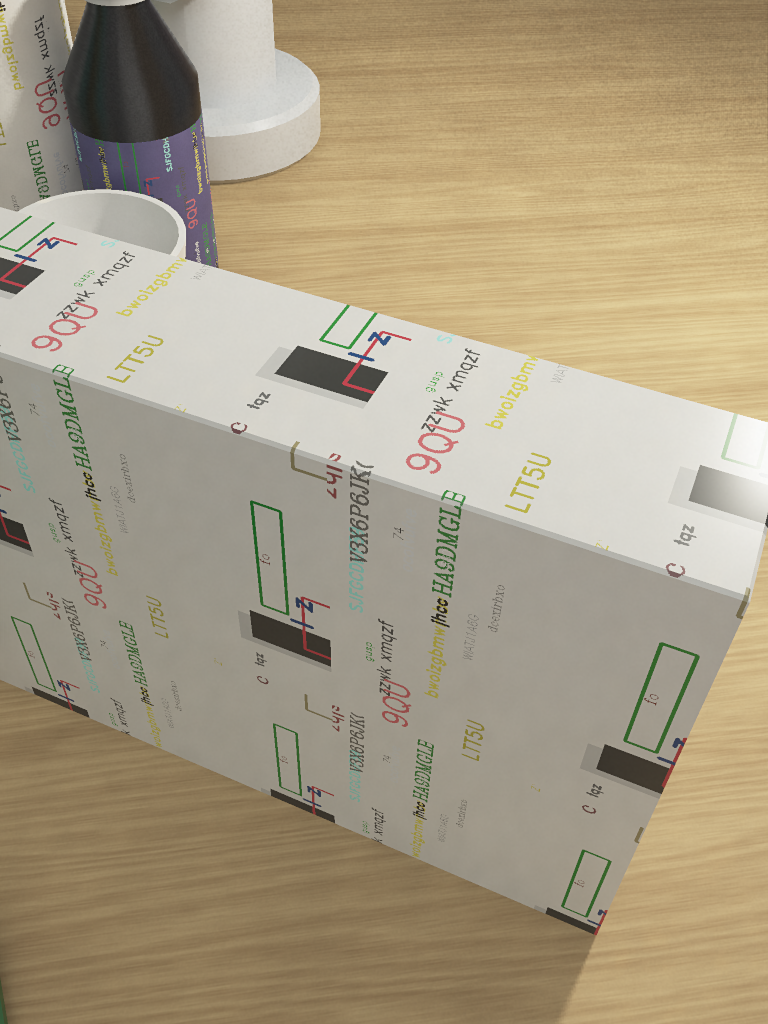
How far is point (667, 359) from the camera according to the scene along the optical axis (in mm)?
496

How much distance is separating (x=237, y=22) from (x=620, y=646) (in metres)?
0.482

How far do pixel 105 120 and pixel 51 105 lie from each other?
0.038 meters

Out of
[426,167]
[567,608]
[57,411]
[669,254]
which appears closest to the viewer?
[567,608]

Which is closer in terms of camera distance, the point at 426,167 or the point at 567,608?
the point at 567,608

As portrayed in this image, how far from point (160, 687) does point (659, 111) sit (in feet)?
1.819

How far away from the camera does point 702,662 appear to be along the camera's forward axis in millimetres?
202

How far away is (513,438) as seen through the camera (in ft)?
0.703

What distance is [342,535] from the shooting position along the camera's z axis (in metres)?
0.222

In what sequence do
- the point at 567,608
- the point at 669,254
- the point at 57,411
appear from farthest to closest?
the point at 669,254
the point at 57,411
the point at 567,608

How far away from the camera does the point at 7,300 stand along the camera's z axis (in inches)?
9.59

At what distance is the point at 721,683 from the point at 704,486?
18.3 centimetres

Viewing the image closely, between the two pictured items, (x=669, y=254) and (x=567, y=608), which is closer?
(x=567, y=608)

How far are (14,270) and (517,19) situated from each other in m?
0.652

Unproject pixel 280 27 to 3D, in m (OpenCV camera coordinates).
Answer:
(-0.078, -0.365, 0.763)

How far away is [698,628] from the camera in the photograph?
196 mm

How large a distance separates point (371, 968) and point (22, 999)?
99 mm

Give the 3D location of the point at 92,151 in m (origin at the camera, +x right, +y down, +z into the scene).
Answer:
(-0.128, -0.158, 0.445)

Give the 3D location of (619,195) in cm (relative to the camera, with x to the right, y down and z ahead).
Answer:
(14.0, -18.9, 60.4)

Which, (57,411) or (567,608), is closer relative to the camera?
(567,608)

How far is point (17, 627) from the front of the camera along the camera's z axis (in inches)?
12.73

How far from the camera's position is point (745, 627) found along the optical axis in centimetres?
38.4

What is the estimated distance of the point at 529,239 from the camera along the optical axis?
56.8 centimetres
